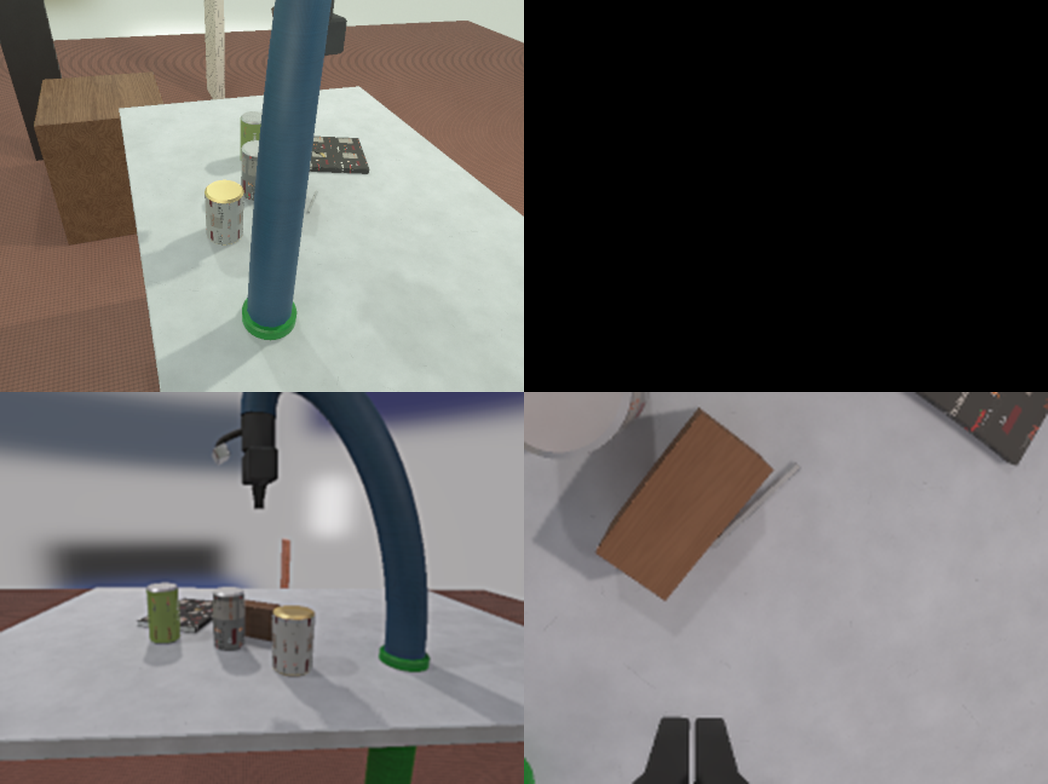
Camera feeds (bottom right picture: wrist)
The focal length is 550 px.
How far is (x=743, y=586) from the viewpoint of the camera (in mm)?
406

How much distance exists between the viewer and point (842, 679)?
449mm

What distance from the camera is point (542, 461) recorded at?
349 mm

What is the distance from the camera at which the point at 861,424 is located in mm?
376

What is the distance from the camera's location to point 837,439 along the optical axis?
1.240ft

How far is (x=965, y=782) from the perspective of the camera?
51.8cm

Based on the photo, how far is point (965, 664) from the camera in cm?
46.3
